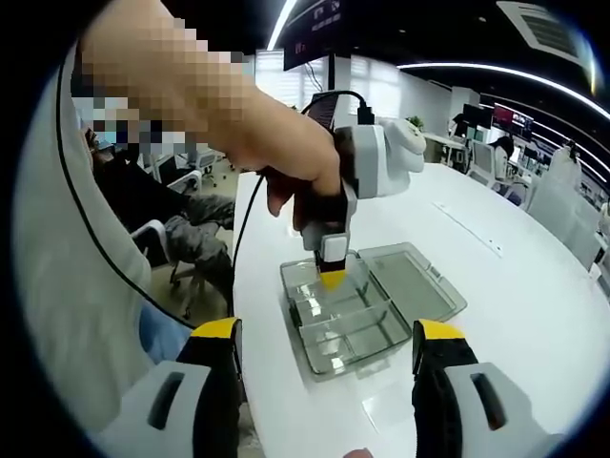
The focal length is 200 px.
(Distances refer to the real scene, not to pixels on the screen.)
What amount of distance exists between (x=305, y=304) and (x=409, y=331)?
14.7cm

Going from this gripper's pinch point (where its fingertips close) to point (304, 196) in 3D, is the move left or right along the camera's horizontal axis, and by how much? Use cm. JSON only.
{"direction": "left", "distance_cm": 2.6}

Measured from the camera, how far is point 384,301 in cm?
23.9

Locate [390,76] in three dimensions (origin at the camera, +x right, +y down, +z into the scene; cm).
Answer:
(169.5, -373.8, 357.1)

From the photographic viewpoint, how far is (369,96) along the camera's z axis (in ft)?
12.493

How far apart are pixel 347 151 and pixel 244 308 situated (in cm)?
24.5

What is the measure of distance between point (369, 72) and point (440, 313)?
5.071 meters

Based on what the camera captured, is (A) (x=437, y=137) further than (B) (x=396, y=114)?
No

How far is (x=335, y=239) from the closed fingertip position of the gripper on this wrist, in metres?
0.069

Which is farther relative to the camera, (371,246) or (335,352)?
(371,246)

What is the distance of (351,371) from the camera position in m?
0.190

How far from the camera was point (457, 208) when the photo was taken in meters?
0.550

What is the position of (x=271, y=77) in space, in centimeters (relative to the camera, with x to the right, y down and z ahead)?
(-98.0, -307.2, 306.4)

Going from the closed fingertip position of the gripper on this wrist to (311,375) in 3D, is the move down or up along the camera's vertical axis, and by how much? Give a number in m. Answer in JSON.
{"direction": "down", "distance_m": 0.109}

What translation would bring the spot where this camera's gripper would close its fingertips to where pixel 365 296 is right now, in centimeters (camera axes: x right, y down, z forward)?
(5.6, 4.0, 15.3)

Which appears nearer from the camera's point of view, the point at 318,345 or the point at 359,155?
the point at 359,155

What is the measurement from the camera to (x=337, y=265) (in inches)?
8.19

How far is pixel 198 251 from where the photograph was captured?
63.4 cm

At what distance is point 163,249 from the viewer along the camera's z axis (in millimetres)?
623

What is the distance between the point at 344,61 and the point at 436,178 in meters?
4.319

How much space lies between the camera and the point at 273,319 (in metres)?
0.250

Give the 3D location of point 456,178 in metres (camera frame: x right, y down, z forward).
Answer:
(0.704, -0.272, 0.844)

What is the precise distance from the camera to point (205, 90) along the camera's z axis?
0.089m

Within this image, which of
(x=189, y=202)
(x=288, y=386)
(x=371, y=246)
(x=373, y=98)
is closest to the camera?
(x=288, y=386)

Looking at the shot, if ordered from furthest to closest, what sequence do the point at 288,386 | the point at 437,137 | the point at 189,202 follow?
1. the point at 437,137
2. the point at 189,202
3. the point at 288,386

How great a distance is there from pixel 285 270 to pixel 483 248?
1.527 feet

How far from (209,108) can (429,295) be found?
343mm
